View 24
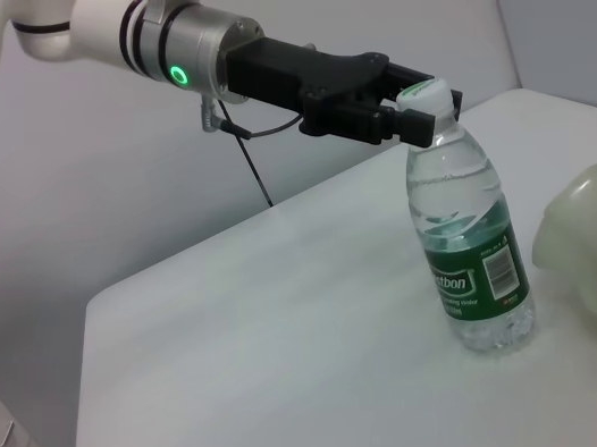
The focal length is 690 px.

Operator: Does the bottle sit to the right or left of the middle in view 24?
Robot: right
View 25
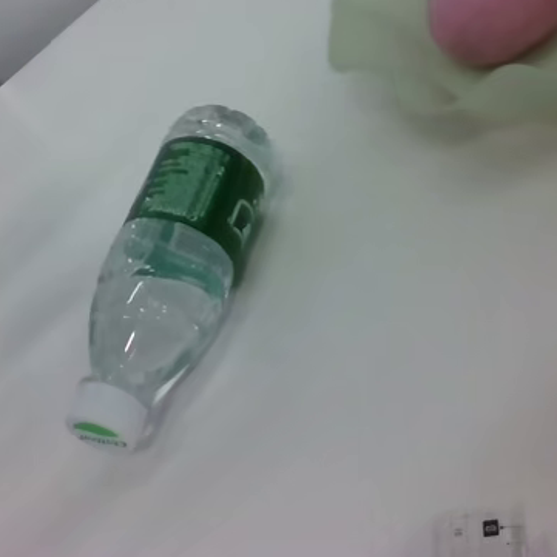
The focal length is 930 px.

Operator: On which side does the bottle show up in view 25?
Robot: left
